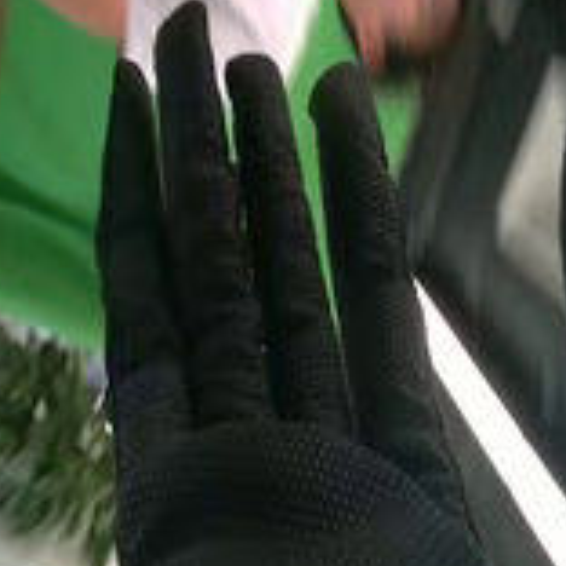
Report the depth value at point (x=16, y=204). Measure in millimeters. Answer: About 1009 mm from the camera.
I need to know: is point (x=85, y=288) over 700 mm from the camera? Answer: Yep.
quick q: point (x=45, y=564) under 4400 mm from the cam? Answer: Yep.
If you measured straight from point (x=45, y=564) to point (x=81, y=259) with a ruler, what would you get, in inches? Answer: roughly 68.8 in
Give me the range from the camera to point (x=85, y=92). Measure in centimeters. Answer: Point (x=85, y=92) sits about 99.7 cm away.
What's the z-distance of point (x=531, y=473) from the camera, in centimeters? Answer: It's roughly 112.9 cm from the lens.
